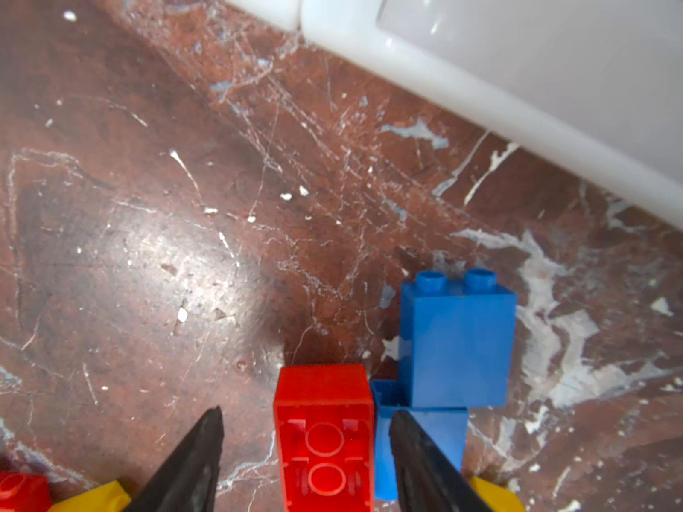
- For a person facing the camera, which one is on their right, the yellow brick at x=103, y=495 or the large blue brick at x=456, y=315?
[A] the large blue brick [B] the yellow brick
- [B]
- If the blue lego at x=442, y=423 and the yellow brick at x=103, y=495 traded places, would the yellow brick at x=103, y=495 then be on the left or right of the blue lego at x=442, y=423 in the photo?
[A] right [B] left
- [A]
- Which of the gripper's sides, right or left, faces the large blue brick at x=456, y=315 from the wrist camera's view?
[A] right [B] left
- [A]
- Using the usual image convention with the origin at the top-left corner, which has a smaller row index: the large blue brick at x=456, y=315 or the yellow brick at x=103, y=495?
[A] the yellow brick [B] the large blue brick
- [B]
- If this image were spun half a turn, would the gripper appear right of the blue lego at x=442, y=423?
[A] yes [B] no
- [A]
